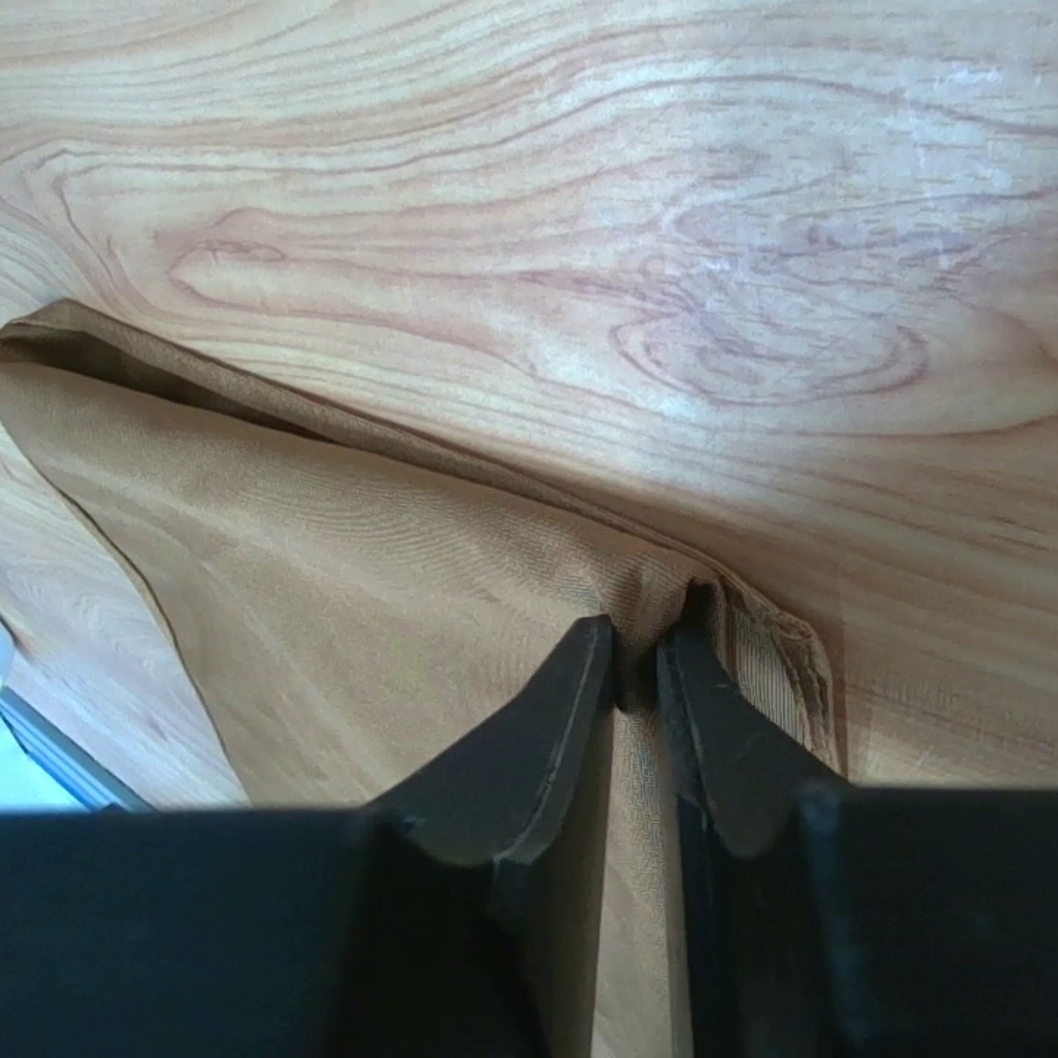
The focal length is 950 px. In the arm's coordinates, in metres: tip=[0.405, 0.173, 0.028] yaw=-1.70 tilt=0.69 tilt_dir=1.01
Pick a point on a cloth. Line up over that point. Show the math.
Cloth: at (369, 570)
Spot straight below the gripper: (672, 597)
Error right in the image ≈ -0.082 m
Error up in the image ≈ -0.030 m (as if seen from straight overhead; perspective puts the point's pixel above the landing spot)
Image right, in the arm's axes = (cos(yaw), sin(yaw)) = (cos(-1.70), sin(-1.70)) = (-0.129, -0.992)
Image up, in the arm's axes = (-sin(yaw), cos(yaw)) = (0.992, -0.129)
Move = error right × image right + error up × image up = -0.082 × (-0.129, -0.992) + (-0.030) × (0.992, -0.129) = (-0.019, 0.085) m
New position = tip + move = (0.405, 0.173) + (-0.019, 0.085) = (0.386, 0.258) m
Length of the move = √((-0.019)² + 0.085²) = 0.087 m
Lined up to begin with (within 0.02 m)? 0.087 ≥ 0.02, so no
